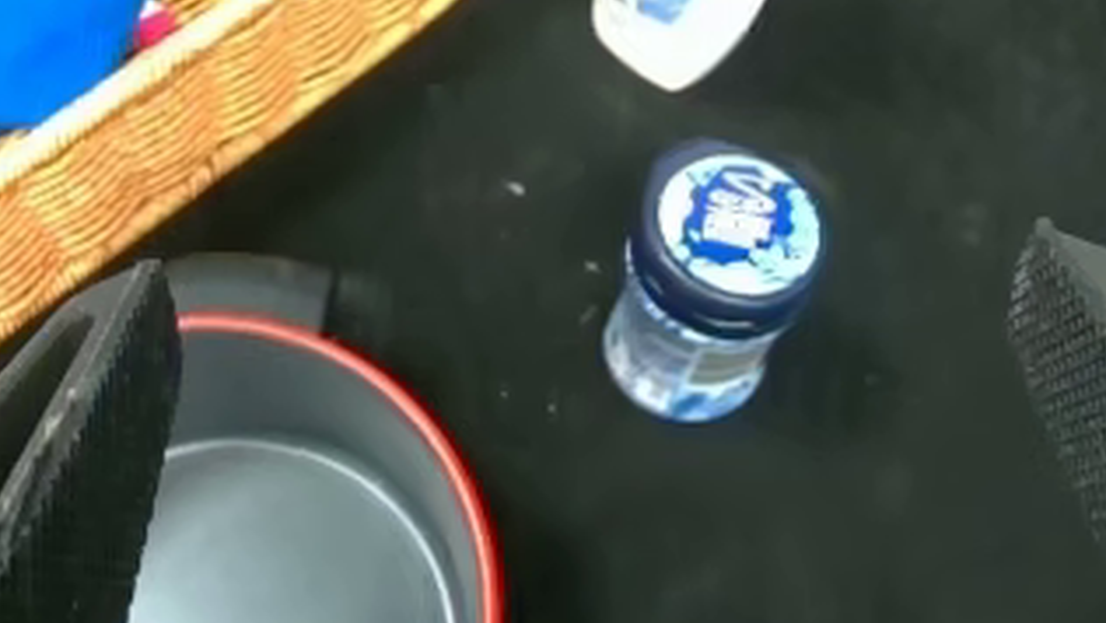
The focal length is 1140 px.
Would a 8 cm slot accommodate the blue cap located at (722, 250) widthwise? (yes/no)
yes
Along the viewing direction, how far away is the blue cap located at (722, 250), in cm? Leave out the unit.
27.7
